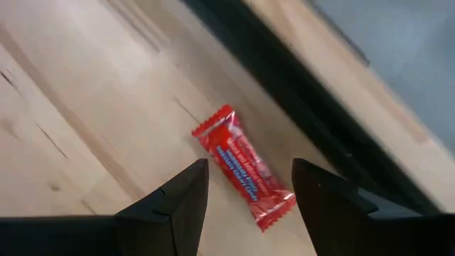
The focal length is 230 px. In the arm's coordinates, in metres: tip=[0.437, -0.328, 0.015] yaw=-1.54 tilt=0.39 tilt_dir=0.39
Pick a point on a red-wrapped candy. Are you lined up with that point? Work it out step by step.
Red-wrapped candy: at (220, 135)
Where the gripper would land: (255, 167)
Offset right in the image ≈ -0.018 m
Offset up in the image ≈ 0.016 m
Image right, in the arm's axes = (cos(yaw), sin(yaw)) = (cos(-1.54), sin(-1.54)) = (0.031, -1.000)
Image up, in the arm's axes = (-sin(yaw), cos(yaw)) = (1.000, 0.031)
Move = offset right * image right + offset up * image up = -0.018 * (0.031, -1.000) + 0.016 * (1.000, 0.031) = (0.015, 0.018) m
Target = tip + move = (0.437, -0.328) + (0.015, 0.018) = (0.452, -0.310) m
Length of the move = sqrt(0.015^2 + 0.018^2) = 0.023 m
Lined up (within 0.02 m)? 0.023 >= 0.02, so no
